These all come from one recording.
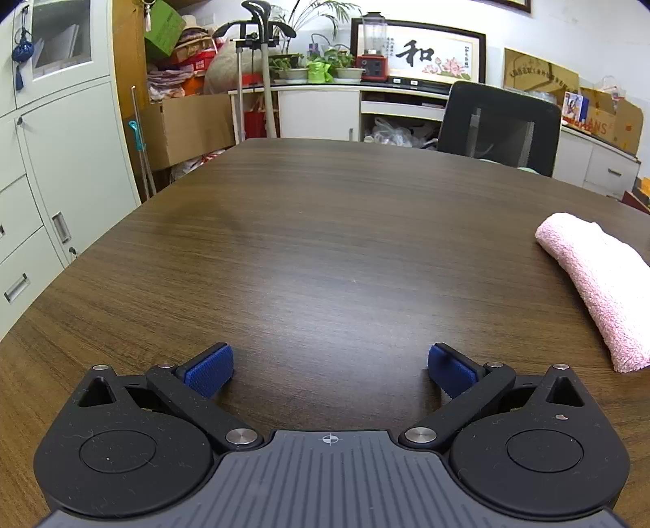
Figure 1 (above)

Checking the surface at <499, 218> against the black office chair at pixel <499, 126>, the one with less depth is the surface at <499, 218>.
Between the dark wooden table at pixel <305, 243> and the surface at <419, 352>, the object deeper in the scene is the dark wooden table at pixel <305, 243>.
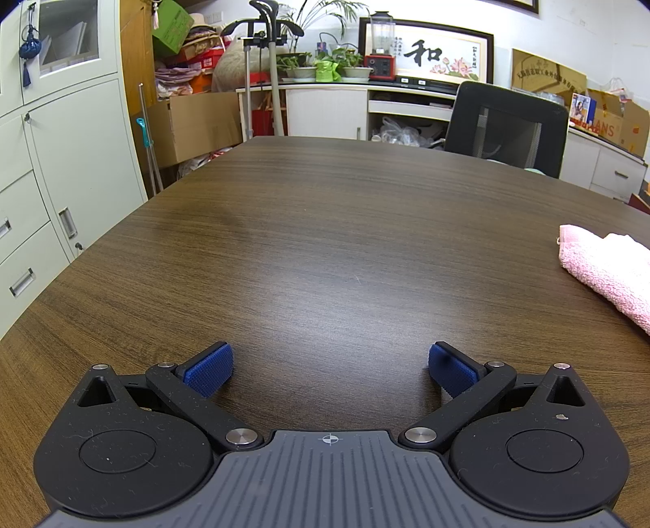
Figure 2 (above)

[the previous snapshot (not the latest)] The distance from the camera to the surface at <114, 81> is 651 mm.
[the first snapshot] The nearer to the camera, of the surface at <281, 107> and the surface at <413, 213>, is the surface at <413, 213>.
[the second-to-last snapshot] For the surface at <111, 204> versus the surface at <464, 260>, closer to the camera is the surface at <464, 260>.
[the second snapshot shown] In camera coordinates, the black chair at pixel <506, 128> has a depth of 823 mm.
